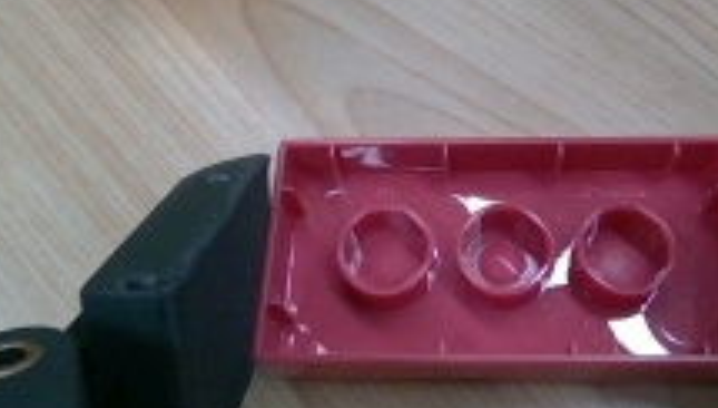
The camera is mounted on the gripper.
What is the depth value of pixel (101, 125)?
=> Looks like 12.9 cm.
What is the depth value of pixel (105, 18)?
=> Looks like 13.9 cm.
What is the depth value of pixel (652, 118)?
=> Looks like 11.4 cm.
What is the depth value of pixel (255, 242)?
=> Looks like 8.8 cm.
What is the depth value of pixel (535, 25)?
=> Looks like 12.5 cm.
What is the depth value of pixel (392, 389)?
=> Looks like 10.3 cm.
